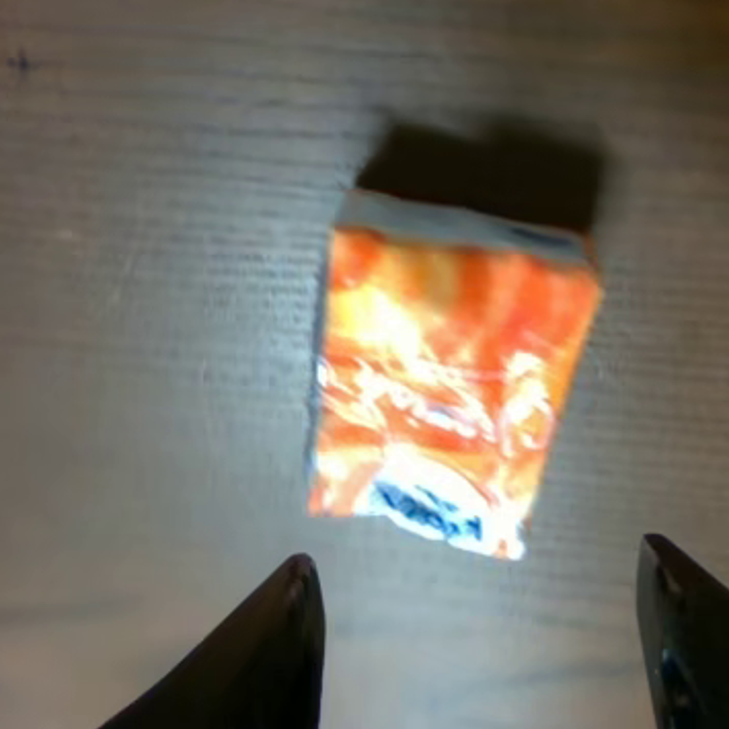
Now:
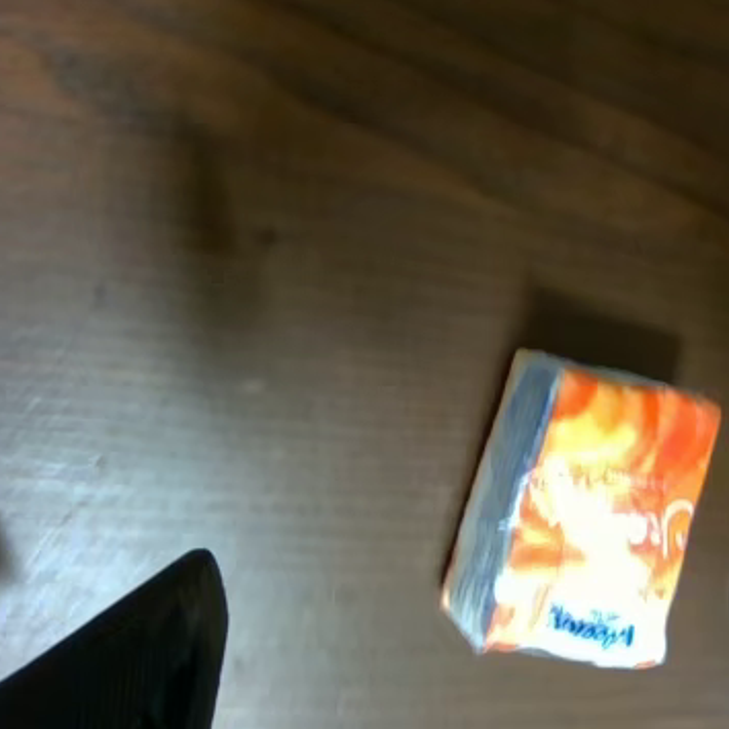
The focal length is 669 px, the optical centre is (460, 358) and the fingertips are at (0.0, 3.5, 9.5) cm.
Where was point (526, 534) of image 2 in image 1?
[338, 410]
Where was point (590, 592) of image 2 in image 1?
[422, 478]
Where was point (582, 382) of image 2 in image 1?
[358, 247]
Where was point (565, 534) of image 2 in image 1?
[382, 416]
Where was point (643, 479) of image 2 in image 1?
[462, 369]
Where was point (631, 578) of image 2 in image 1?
[468, 471]
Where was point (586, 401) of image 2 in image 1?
[367, 270]
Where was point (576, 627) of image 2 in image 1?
[413, 509]
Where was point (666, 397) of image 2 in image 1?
[504, 263]
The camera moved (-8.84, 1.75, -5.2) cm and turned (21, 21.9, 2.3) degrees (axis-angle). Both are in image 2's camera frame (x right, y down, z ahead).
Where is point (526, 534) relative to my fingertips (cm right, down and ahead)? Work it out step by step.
Match in image 1: (338, 410)
Lens distortion: small
With the camera's turn undone = (338, 410) rotated by (-21, -21.9, -2.3) degrees = (9, 727)
Shift in x = 9 - 526 = -517 px
Pixels from centre = 9 - 460 = -451 px
Depth = (focal length * move right - pixels from centre * move ahead) / shift = (669 * (-8.84) - (-451) * (-5.2)) / (-517) = (-5913.96 - 2345.2) / (-517) = -8259.16 / (-517) = 16.0 cm
Right of the camera = (x - centre x) * depth / focal length = (526 - 460) * 16.0 / 669 = 1.6 cm
Down from the camera = (y - centre y) * depth / focal length = (534 - 358) * 16.0 / 669 = 4.2 cm
From the fingertips = (right, down, depth) - fingertips = (1.6, 4.2, 16.0) - (0.0, 3.5, 9.5) = (1.6, 0.7, 6.5) cm
Is that point where the fingertips would close? no
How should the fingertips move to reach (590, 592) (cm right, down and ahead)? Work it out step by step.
Match in image 1: (422, 478)
Lens distortion: small
With the camera's turn undone = (422, 478) rotated by (-21, -21.9, -2.3) degrees = (125, 806)
Shift in x = 125 - 590 = -465 px
Pixels from centre = 125 - 460 = -335 px
Depth = (focal length * move right - pixels from centre * move ahead) / shift = (669 * (-8.84) - (-335) * (-5.2)) / (-465) = (-5913.96 - 1742) / (-465) = -7655.96 / (-465) = 16.5 cm
Right of the camera = (x - centre x) * depth / focal length = (590 - 460) * 16.5 / 669 = 3.2 cm
Down from the camera = (y - centre y) * depth / focal length = (592 - 358) * 16.5 / 669 = 5.8 cm
From the fingertips = (right, down, depth) - fingertips = (3.2, 5.8, 16.5) - (0.0, 3.5, 9.5) = (3.2, 2.3, 7.0) cm
Is that point where the fingertips would close? no
